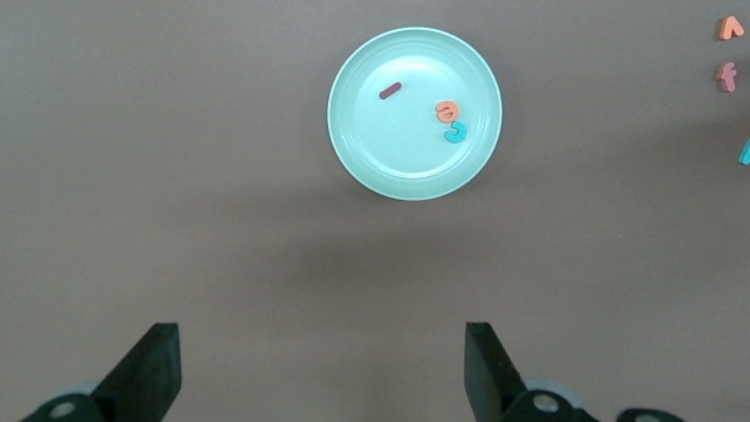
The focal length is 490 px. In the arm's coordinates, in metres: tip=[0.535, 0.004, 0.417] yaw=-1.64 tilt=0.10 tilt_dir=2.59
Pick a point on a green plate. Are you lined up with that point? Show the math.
Green plate: at (393, 144)
Where the gripper would land: (362, 140)
Gap right in the image ≈ 0.036 m
Gap up in the image ≈ -0.005 m
Image right, in the arm's axes = (cos(yaw), sin(yaw)) = (cos(-1.64), sin(-1.64)) = (-0.069, -0.998)
Image up, in the arm's axes = (-sin(yaw), cos(yaw)) = (0.998, -0.069)
Move = gap right × image right + gap up × image up = 0.036 × (-0.069, -0.998) + (-0.005) × (0.998, -0.069) = (-0.007, -0.036) m
Goal = tip + move = (0.535, 0.004) + (-0.007, -0.036) = (0.528, -0.032) m
Length of the move = √((-0.007)² + (-0.036)²) = 0.037 m
Lined up (within 0.02 m)? 0.037 ≥ 0.02, so no
